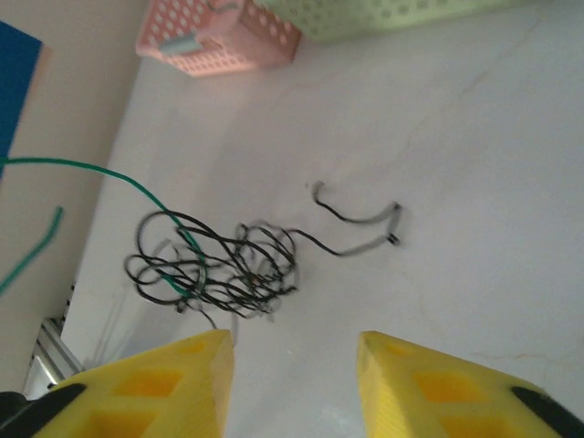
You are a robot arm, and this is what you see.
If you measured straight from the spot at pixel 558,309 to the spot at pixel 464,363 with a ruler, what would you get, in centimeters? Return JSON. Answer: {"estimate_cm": 16.0}
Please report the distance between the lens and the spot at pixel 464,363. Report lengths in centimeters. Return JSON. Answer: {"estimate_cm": 7.3}
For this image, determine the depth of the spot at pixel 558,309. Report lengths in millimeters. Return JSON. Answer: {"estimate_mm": 190}
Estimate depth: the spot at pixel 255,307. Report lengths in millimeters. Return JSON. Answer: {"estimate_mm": 329}
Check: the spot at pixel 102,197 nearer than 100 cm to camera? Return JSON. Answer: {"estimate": true}
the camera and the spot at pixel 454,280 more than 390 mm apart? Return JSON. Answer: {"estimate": false}
